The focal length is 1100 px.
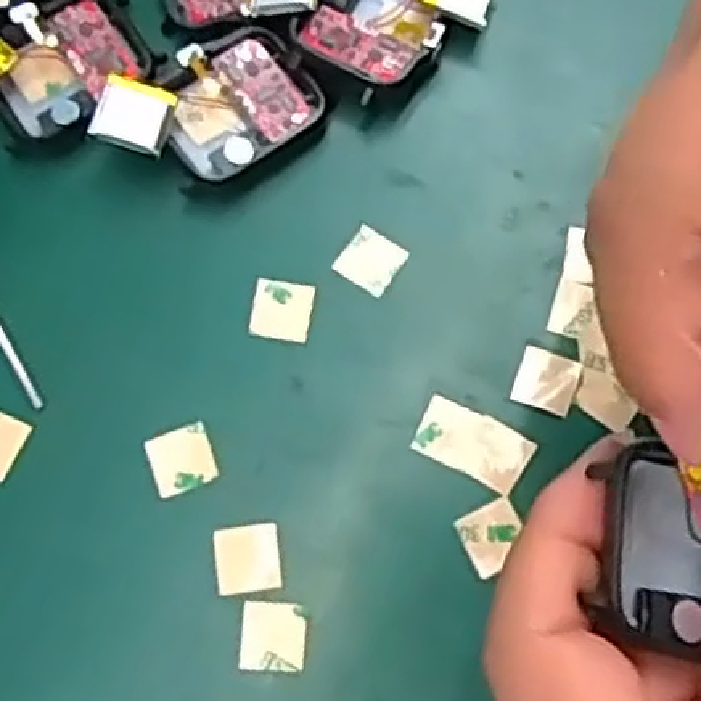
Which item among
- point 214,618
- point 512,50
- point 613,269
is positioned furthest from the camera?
point 512,50

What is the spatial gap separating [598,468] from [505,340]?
86mm

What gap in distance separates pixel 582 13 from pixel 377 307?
0.110m

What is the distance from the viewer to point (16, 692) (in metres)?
0.270

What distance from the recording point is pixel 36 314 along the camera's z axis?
292mm

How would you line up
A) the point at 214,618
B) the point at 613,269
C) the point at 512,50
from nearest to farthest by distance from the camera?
the point at 613,269 → the point at 214,618 → the point at 512,50

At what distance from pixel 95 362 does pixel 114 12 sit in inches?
3.94

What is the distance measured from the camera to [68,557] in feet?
0.910

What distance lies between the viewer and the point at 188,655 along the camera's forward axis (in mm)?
270

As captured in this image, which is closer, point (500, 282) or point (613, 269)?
point (613, 269)

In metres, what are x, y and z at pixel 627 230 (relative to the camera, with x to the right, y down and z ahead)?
(0.044, -0.019, 0.172)

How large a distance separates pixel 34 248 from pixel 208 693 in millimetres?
122

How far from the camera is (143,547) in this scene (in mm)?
277

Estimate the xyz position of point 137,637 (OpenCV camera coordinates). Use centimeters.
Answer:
(-5.1, 6.8, 27.2)

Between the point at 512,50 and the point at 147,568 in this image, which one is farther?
the point at 512,50

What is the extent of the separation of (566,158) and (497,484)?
9.1cm

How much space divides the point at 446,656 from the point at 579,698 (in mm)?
91

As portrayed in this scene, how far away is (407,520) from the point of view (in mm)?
276

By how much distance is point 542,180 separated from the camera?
0.295m

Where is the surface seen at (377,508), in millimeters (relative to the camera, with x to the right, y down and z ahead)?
(7, 39, 277)

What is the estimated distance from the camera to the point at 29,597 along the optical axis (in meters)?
0.275

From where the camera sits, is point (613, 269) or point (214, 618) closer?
point (613, 269)

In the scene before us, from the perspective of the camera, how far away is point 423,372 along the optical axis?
285 mm
